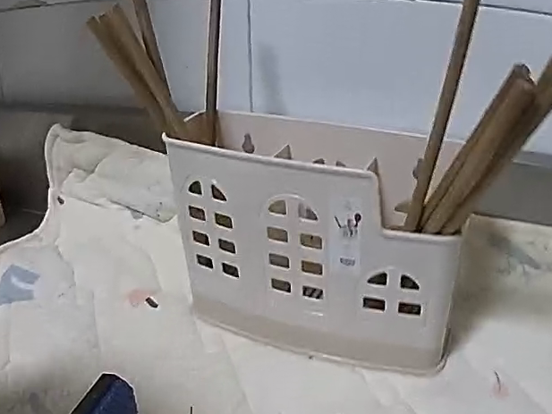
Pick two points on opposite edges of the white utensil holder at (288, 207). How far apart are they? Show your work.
Real span ≈ 15.5 cm
Edge pixels: (292, 349), (323, 123)
Span in pixels = √((323 - 292)² + (349 - 123)²) = 228 px
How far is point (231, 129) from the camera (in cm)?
38.0
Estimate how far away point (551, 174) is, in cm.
39.1
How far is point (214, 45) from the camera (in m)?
0.37
